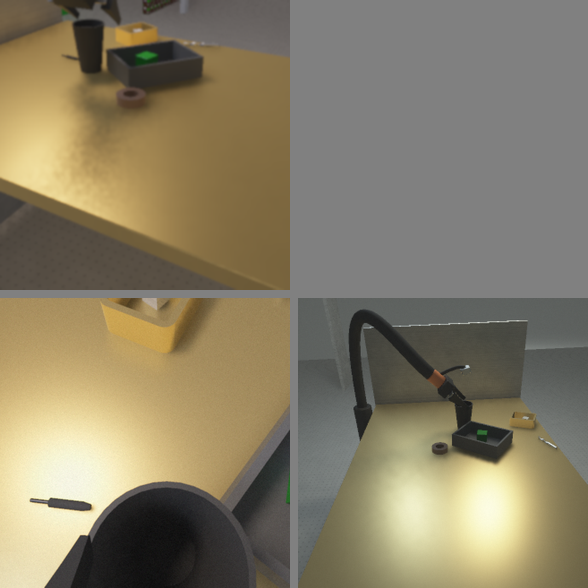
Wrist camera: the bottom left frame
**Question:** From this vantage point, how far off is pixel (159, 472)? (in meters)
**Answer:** 0.244

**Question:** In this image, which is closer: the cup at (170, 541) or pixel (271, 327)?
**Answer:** cup at (170, 541)

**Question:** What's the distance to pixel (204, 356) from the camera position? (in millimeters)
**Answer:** 283

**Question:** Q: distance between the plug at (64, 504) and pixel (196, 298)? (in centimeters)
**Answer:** 24.6

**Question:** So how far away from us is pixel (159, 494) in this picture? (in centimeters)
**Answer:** 13.5

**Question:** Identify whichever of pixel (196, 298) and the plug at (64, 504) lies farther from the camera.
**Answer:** pixel (196, 298)

